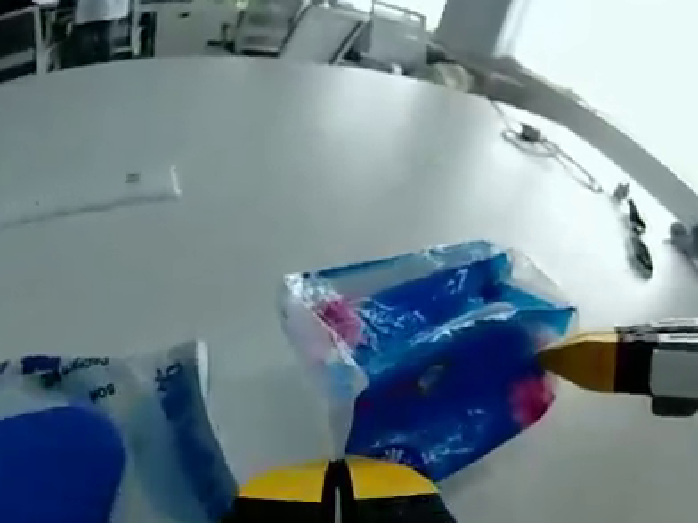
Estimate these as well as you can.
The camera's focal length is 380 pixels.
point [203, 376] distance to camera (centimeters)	15.7
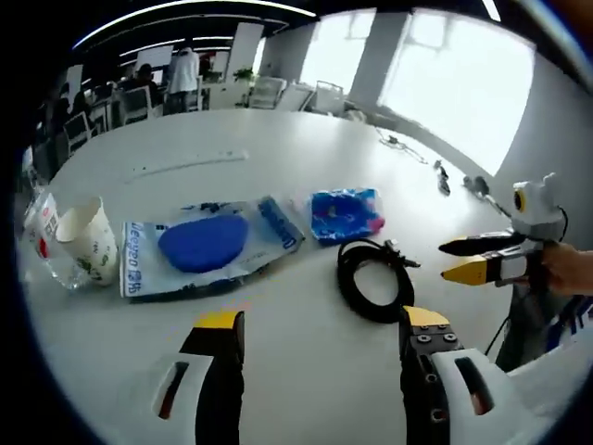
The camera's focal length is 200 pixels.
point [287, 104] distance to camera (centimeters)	132.6
